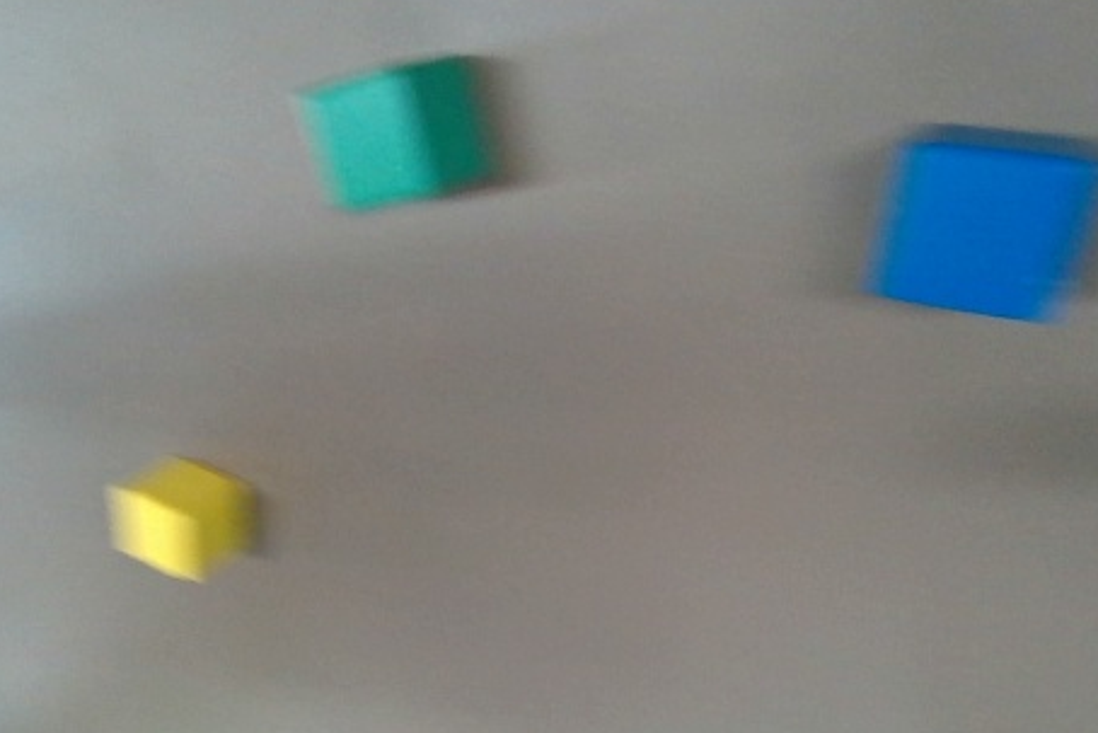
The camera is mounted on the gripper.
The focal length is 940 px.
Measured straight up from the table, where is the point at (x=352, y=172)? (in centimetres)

Its height is 5.0 centimeters.

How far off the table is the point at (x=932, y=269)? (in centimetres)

Its height is 4.6 centimeters.

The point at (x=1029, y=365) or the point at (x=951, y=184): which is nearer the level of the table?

It's the point at (x=1029, y=365).

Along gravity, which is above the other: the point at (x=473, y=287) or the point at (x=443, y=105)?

The point at (x=443, y=105) is higher.

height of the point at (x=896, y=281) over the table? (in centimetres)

Its height is 4.6 centimeters.

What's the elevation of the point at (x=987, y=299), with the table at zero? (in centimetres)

It's 4.7 centimeters up.

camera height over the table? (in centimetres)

It's 36.3 centimeters up.

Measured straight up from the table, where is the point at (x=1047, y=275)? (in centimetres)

It's 4.5 centimeters up.

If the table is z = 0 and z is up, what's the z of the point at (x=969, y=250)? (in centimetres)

Its height is 4.6 centimeters.

